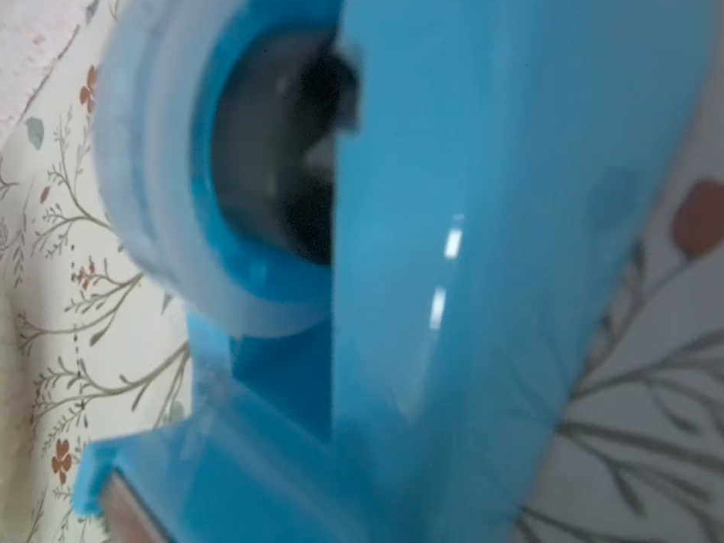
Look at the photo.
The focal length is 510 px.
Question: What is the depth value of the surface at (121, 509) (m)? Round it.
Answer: 0.06

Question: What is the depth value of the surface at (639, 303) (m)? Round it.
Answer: 0.07

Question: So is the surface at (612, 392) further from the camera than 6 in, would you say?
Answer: No.

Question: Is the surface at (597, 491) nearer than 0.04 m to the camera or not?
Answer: No.

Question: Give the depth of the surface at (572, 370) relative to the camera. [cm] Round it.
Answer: 7

